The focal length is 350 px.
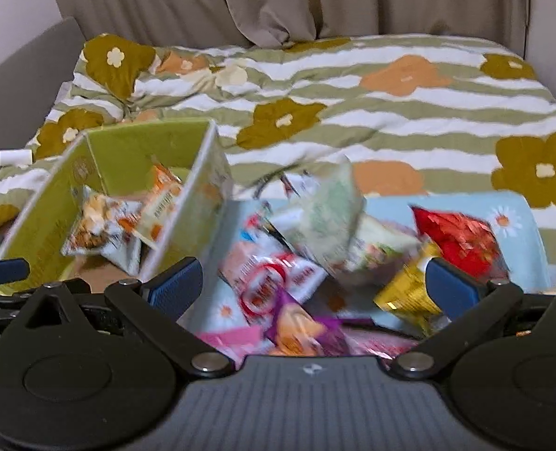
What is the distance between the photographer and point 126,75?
3.772 ft

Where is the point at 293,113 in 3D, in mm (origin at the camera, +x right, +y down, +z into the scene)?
(42, -317, 951)

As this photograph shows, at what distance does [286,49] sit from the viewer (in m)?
1.270

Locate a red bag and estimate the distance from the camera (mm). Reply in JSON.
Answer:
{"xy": [456, 237], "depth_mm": 320}

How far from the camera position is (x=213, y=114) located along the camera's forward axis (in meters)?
1.033

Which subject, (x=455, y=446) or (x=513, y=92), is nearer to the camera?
(x=455, y=446)

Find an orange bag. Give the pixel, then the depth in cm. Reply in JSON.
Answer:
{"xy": [161, 199], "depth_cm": 43.6}

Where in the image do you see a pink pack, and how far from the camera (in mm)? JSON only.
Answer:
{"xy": [231, 340], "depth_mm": 315}

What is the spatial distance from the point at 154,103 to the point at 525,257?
1.214 m

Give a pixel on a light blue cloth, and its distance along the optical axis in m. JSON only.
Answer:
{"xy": [517, 227], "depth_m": 0.375}

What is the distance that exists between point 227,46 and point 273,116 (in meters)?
0.721

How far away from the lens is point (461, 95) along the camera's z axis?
0.847 meters

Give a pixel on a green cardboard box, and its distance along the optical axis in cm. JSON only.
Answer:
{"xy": [49, 199], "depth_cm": 43.9}

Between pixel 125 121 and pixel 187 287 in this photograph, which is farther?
pixel 125 121

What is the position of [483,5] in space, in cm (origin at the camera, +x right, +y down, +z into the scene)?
(83.7, -88.6, 103.4)

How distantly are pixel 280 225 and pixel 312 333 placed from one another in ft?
0.405

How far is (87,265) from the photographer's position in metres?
0.480

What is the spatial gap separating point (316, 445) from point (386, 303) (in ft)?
0.903

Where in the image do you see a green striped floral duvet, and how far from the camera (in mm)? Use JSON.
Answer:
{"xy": [400, 110], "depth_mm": 861}

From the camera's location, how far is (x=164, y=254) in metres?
0.330

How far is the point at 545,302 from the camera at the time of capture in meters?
0.072

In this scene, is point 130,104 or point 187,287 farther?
point 130,104

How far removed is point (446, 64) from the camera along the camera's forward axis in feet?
3.095
